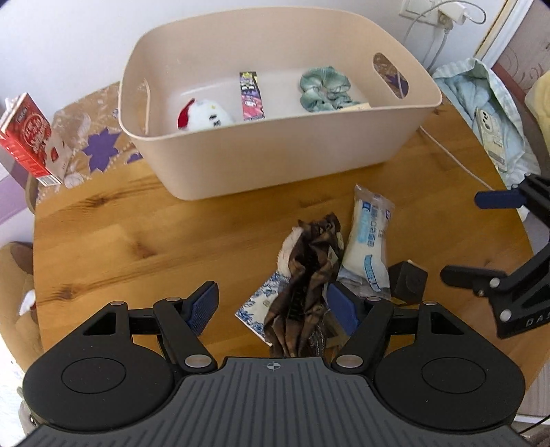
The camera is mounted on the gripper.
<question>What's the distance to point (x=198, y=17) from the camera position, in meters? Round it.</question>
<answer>0.22 m</answer>
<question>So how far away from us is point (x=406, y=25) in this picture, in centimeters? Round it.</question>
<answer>35 cm</answer>
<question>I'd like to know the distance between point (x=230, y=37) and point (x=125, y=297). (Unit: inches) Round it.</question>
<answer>13 in</answer>
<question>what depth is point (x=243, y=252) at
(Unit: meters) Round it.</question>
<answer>0.24 m</answer>
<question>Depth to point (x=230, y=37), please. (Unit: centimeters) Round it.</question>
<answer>26 cm</answer>
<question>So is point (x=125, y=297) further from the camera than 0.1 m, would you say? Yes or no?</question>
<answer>yes</answer>
